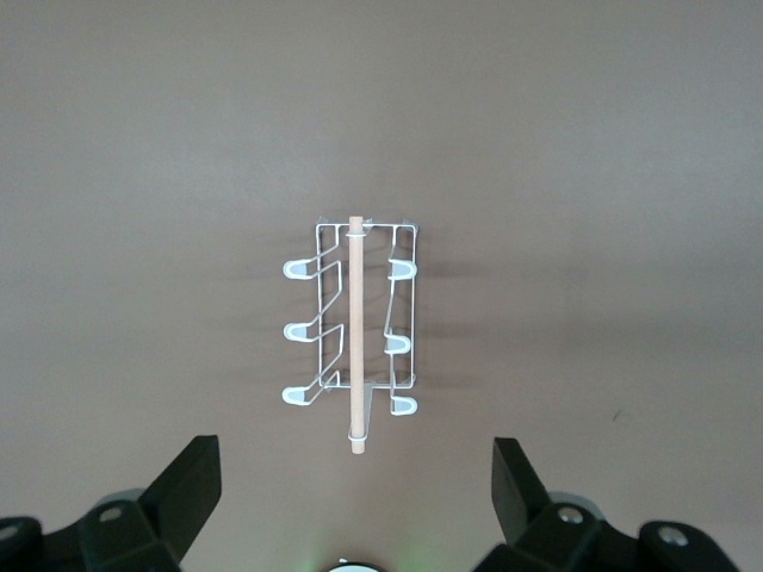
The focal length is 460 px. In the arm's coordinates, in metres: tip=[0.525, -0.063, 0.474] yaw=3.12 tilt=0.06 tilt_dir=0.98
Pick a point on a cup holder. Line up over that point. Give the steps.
Cup holder: at (354, 327)
Going straight down, the gripper lands at: (388, 290)
Offset right in the picture ≈ -0.030 m
Offset up in the picture ≈ -0.015 m
Picture right, in the arm's axes = (cos(yaw), sin(yaw)) = (cos(3.12), sin(3.12)) = (-1.000, 0.022)
Picture up, in the arm's axes = (-sin(yaw), cos(yaw)) = (-0.022, -1.000)
Move = offset right · picture right + offset up · picture up = -0.030 · (-1.000, 0.022) + (-0.015) · (-0.022, -1.000) = (0.030, 0.014) m
Goal = tip + move = (0.525, -0.063) + (0.030, 0.014) = (0.555, -0.049) m
Length of the move = √(0.030² + 0.014²) = 0.033 m
Lined up before the move (within 0.02 m)? 0.033 ≥ 0.02, so no
